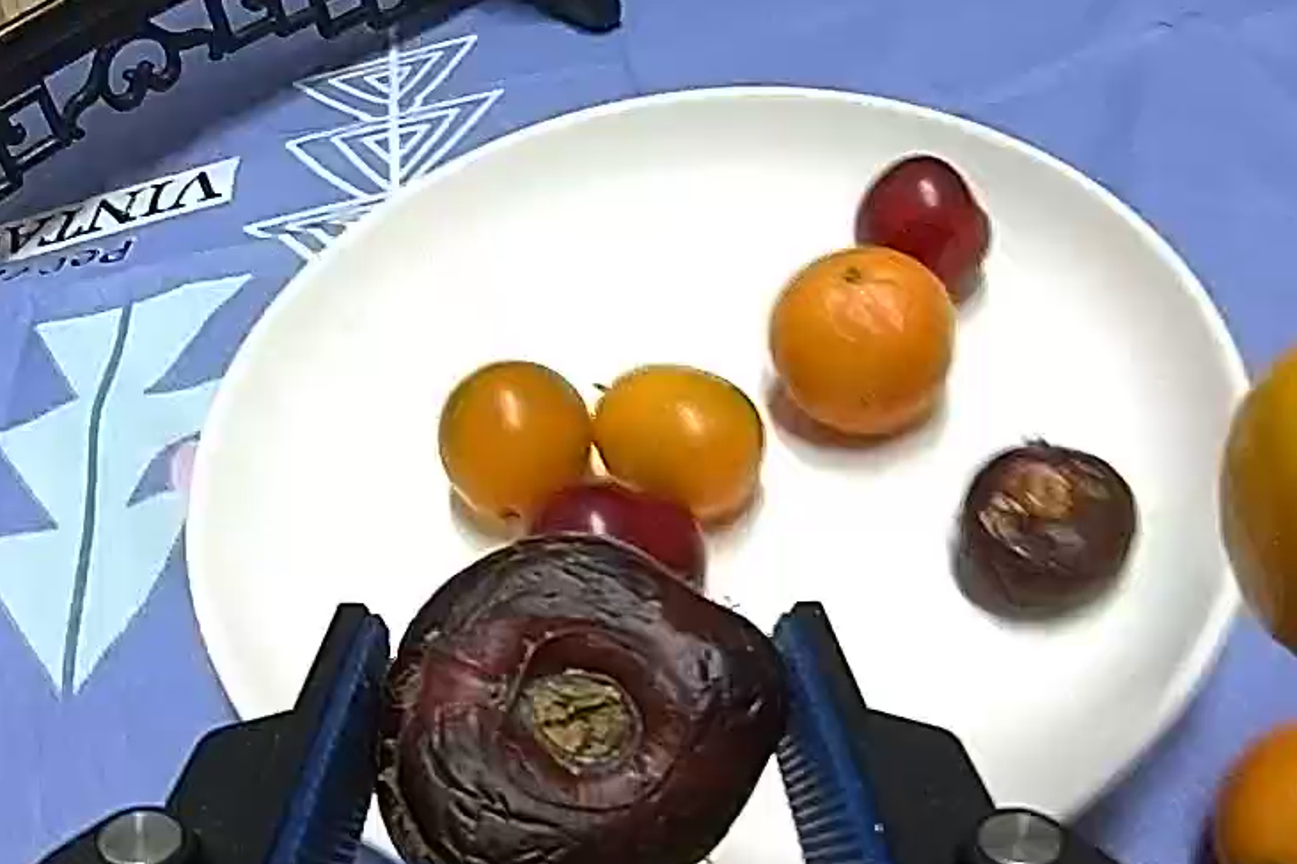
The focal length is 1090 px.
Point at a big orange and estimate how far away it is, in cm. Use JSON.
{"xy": [861, 330], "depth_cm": 24.4}
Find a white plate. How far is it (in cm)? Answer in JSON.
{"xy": [595, 243], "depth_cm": 33.4}
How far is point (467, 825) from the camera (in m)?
0.099
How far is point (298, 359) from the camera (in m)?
0.294
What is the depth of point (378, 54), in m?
0.493
